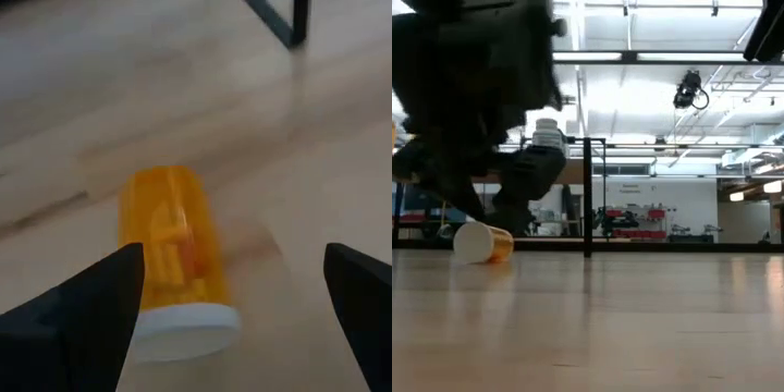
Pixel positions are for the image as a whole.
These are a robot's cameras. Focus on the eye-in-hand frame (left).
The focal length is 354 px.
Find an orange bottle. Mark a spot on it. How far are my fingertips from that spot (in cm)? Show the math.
Where the fingertips would meet: pixel (239, 260), depth ~ 11.0 cm
Orange bottle: pixel (173, 261), depth ~ 12.9 cm
Forward = object depth - fingertip depth = 12.9 - 11.0 = 1.9 cm
Right of the fingertips ~ -2.2 cm
Down from the fingertips ~ 0.4 cm
Straight-line distance = sqrt(forward**2 + right**2 + down**2) = sqrt(1.9**2 + (-2.2)**2 + 0.4**2) = 2.9 cm
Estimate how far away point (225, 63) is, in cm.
21.4
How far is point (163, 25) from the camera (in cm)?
24.1
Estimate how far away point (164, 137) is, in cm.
19.4
